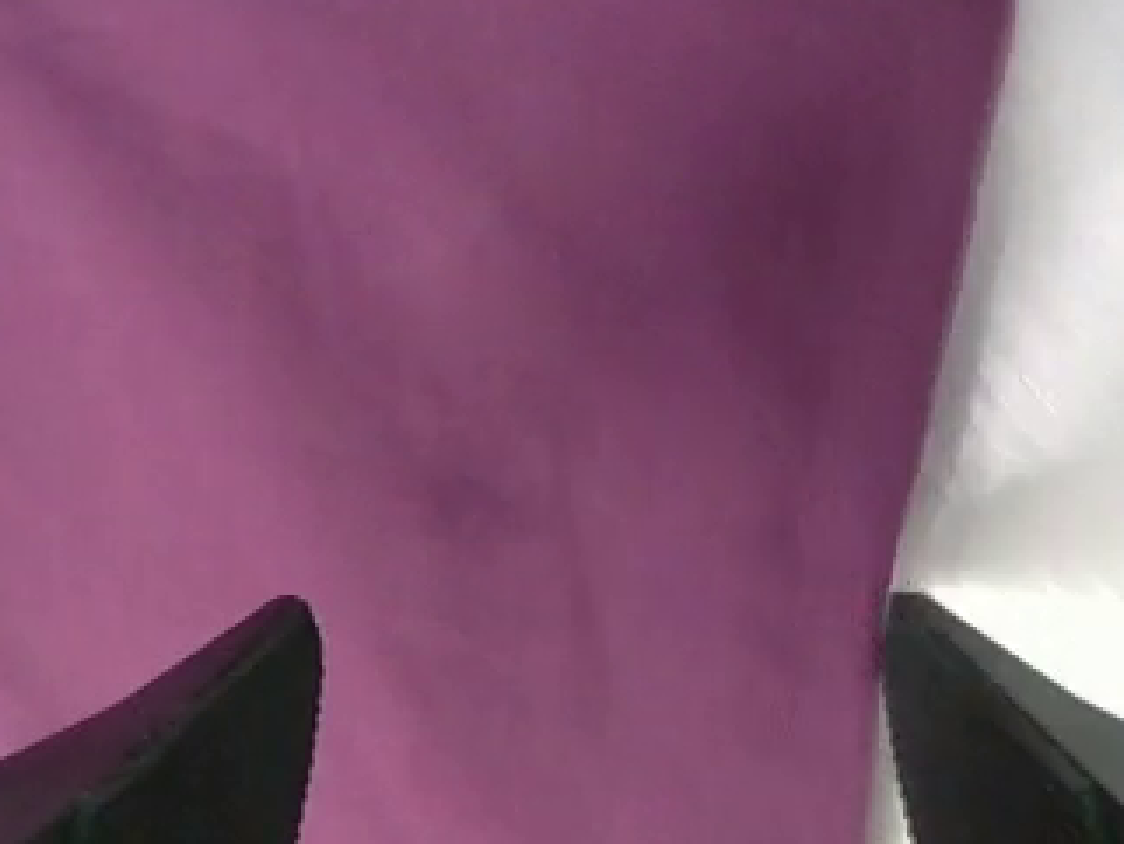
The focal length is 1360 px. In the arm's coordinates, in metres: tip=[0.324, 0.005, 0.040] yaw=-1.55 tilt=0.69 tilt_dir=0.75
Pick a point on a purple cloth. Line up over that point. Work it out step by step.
Purple cloth: pixel (103, 211)
Spot straight below the gripper: (702, 549)
Offset right in the image ≈ -0.094 m
Offset up in the image ≈ 0.034 m
Image right, in the arm's axes = (cos(yaw), sin(yaw)) = (cos(-1.55), sin(-1.55)) = (0.021, -1.000)
Image up, in the arm's axes = (-sin(yaw), cos(yaw)) = (1.000, 0.021)
Move = offset right * image right + offset up * image up = -0.094 * (0.021, -1.000) + 0.034 * (1.000, 0.021) = (0.032, 0.095) m
New position = tip + move = (0.324, 0.005) + (0.032, 0.095) = (0.356, 0.100) m
Distance to move = sqrt(0.032^2 + 0.095^2) = 0.100 m
Lined up already (within 0.02 m)? 0.100 >= 0.02, so no
